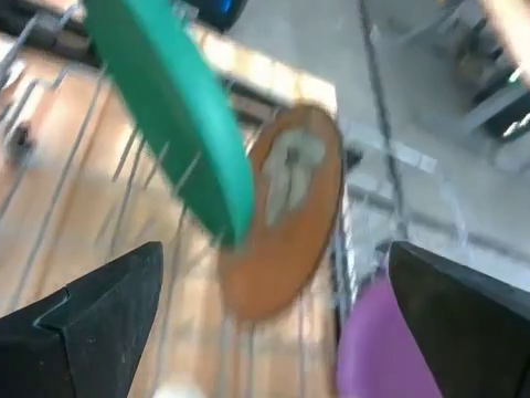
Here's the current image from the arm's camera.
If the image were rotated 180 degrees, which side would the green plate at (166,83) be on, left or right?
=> Right
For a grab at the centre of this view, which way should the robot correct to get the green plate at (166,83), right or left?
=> Left
